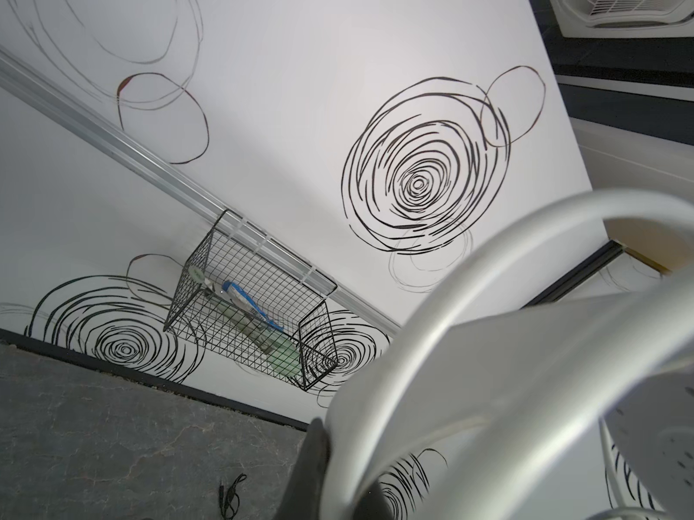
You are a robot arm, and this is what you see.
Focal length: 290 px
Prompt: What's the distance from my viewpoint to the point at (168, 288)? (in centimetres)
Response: 56.6

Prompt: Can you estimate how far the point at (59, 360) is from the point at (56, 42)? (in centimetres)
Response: 49.7

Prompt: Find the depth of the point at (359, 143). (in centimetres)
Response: 49.1

